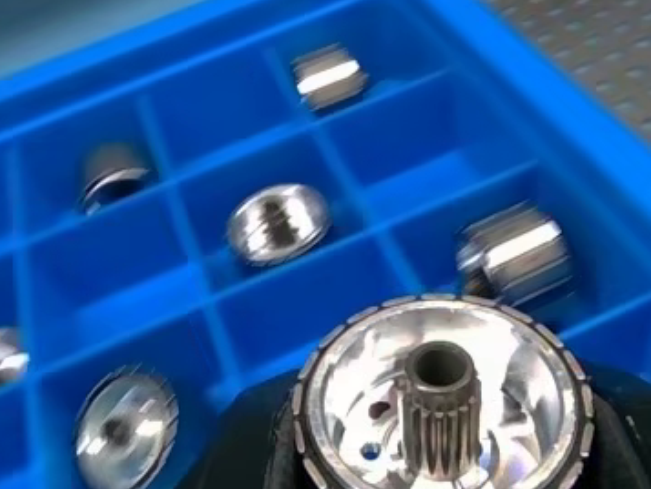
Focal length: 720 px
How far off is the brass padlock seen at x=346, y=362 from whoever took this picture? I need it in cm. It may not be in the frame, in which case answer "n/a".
n/a
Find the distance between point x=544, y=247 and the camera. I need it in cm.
About 18.9cm
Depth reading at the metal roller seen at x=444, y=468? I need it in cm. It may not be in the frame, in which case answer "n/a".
About 8.2cm
